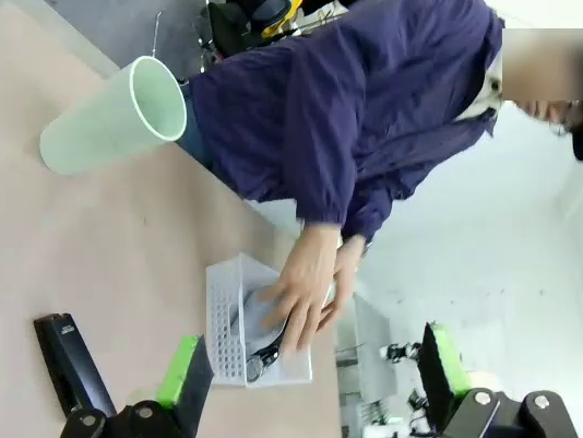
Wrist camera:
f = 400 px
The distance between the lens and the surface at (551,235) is 3.111 m.
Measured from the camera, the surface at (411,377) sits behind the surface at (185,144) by 2.349 m.
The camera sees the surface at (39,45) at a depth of 0.392 m.
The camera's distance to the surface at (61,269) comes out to 0.381 m.
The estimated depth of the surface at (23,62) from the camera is 0.366 m.
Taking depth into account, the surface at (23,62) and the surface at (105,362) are 0.367 m apart.
